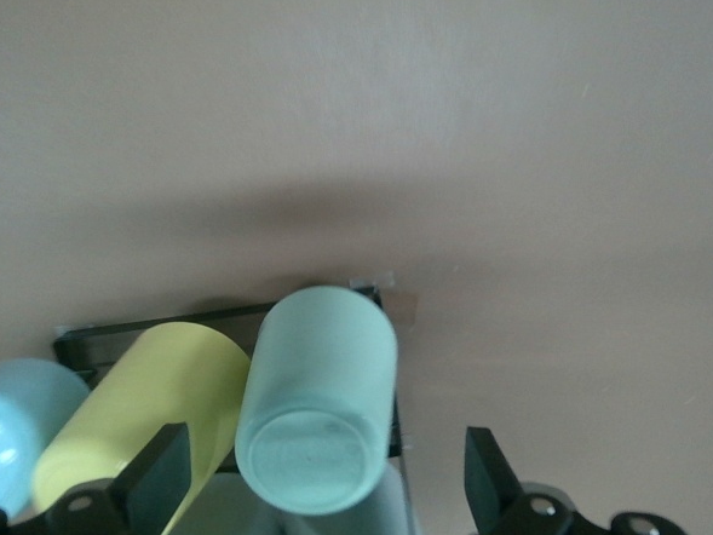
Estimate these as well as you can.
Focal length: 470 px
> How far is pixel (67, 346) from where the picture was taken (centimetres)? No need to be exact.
32cm
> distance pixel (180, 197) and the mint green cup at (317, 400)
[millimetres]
190mm
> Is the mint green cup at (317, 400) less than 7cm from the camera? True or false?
false
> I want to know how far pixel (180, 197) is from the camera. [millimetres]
301mm
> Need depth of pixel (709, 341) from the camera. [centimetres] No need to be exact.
34cm
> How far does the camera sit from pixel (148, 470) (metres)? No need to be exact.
0.12m
